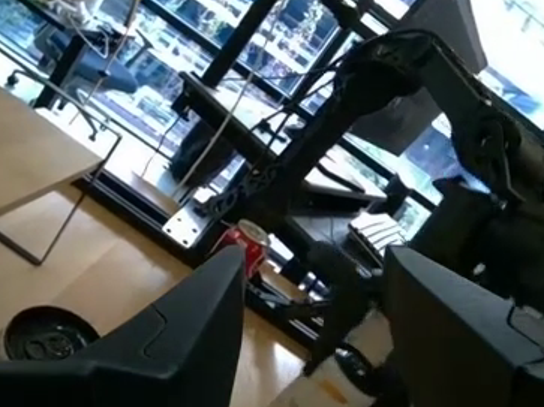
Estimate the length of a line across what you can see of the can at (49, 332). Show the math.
Real size ≈ 5.1 cm
Edges: (0, 332), (96, 332)
Size in pixels = 96 − 0 = 96 px
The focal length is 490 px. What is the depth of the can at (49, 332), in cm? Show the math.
Depth = focal length × real size ÷ size in pixels = 490 × 5.1 ÷ 96 = 26.0 cm
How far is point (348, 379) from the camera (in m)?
0.408
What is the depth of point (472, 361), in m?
0.066
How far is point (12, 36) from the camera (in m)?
3.188
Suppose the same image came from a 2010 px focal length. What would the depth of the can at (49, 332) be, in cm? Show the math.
Depth = focal length × real size ÷ size in pixels = 2010 × 5.1 ÷ 96 = 106.8 cm
